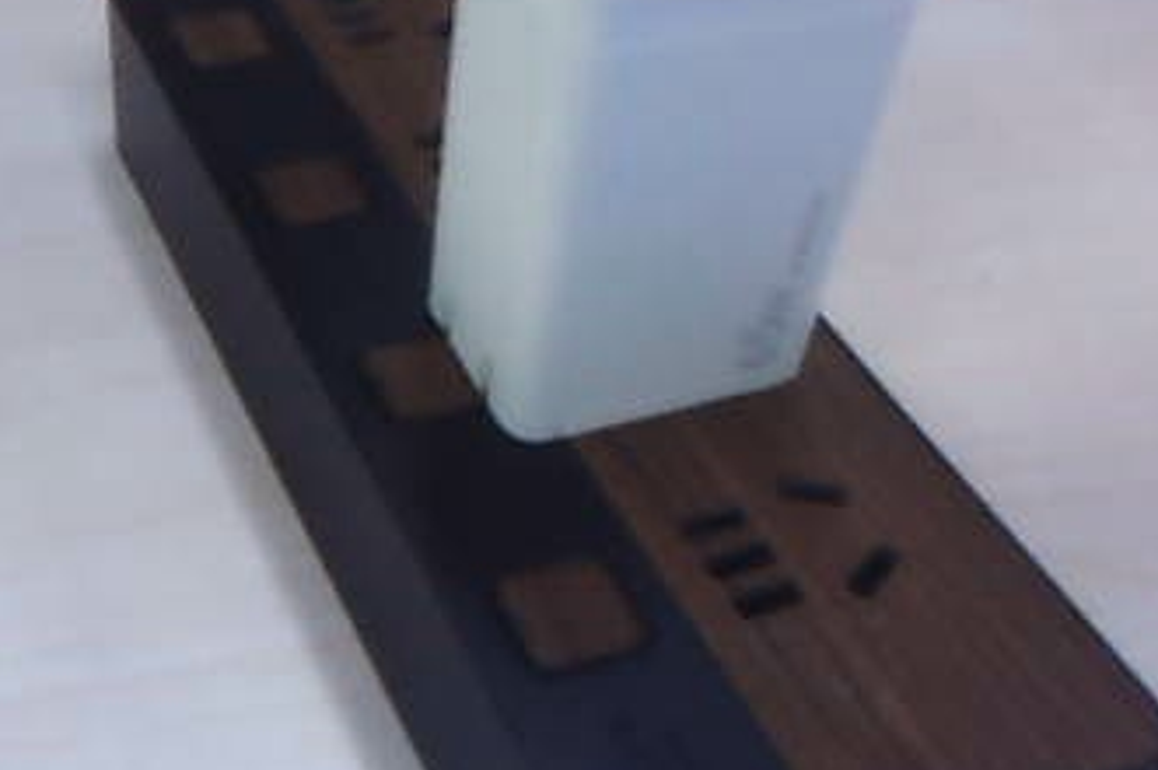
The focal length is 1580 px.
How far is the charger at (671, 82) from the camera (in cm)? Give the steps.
Real size ~ 4.9 cm
Edges: (451, 59), (882, 104)
Size in pixels = sqrt((882 - 451)**2 + (104 - 59)**2) = 433 px
Distance = focal length * real size / size in pixels = 1580 * 4.9 / 433 = 17.9 cm
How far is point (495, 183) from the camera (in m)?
0.185
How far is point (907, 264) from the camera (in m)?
0.280
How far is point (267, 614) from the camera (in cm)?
21.9
